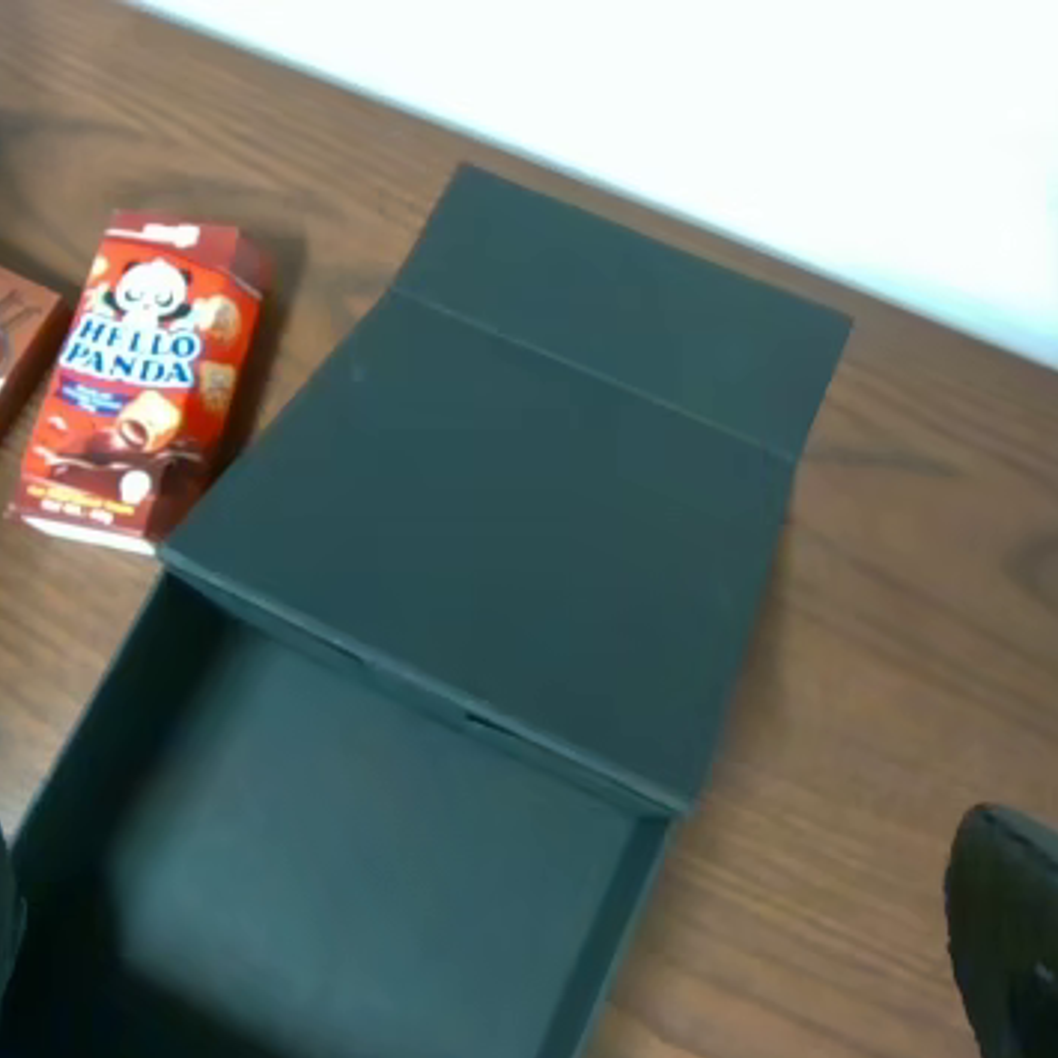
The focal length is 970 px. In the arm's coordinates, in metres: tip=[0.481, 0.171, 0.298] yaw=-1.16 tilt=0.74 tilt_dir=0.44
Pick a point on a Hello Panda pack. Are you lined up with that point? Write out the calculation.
Hello Panda pack: pixel (120, 457)
Going straight down, the gripper lands at: (486, 855)
Error right in the image: about -0.148 m
Error up in the image: about 0.152 m
Image right, in the arm's axes = (cos(yaw), sin(yaw)) = (cos(-1.16), sin(-1.16)) = (0.399, -0.917)
Image up, in the arm's axes = (-sin(yaw), cos(yaw)) = (0.917, 0.399)
Move = error right * image right + error up * image up = -0.148 * (0.399, -0.917) + 0.152 * (0.917, 0.399) = (0.080, 0.196) m
Goal = tip + move = (0.481, 0.171) + (0.080, 0.196) = (0.561, 0.367) m
Distance to move = sqrt(0.080^2 + 0.196^2) = 0.212 m
Lined up (within 0.02 m)? 0.212 >= 0.02, so no
